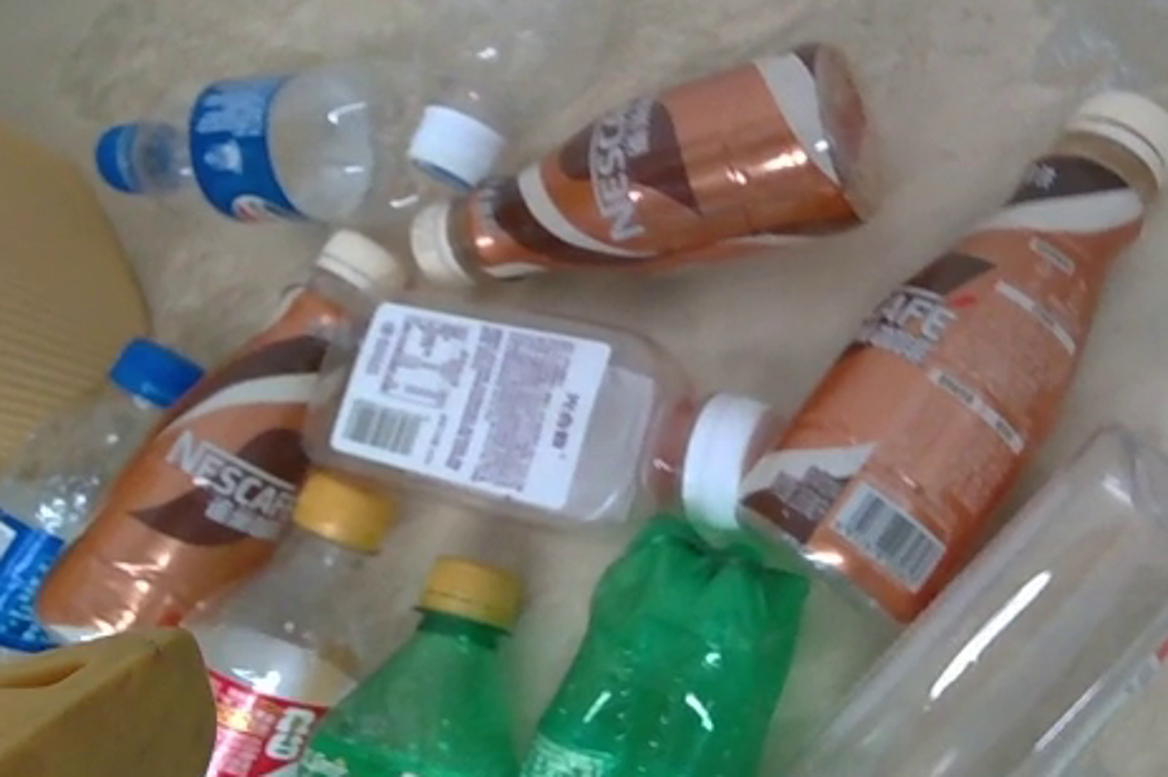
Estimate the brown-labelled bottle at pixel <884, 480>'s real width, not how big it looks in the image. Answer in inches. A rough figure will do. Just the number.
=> 2
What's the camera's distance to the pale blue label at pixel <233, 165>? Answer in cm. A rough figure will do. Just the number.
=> 37
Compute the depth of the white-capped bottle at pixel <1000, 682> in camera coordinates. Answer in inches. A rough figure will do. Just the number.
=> 9
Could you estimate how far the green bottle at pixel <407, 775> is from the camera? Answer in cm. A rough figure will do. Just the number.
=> 27
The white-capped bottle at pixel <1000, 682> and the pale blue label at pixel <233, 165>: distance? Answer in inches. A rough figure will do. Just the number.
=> 12
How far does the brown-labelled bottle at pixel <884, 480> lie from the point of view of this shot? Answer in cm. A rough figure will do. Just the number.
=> 24
